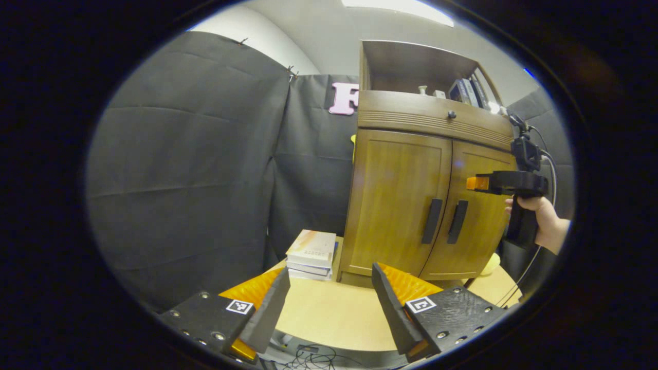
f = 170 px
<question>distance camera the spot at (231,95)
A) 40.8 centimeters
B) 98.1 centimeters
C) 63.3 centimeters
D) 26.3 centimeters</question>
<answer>C</answer>
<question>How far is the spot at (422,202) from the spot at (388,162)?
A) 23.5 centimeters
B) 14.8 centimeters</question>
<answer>B</answer>
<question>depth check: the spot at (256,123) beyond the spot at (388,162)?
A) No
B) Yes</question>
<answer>B</answer>
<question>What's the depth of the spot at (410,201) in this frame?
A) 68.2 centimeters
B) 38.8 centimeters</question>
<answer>B</answer>
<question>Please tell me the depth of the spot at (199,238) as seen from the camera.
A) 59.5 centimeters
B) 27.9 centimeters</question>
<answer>A</answer>
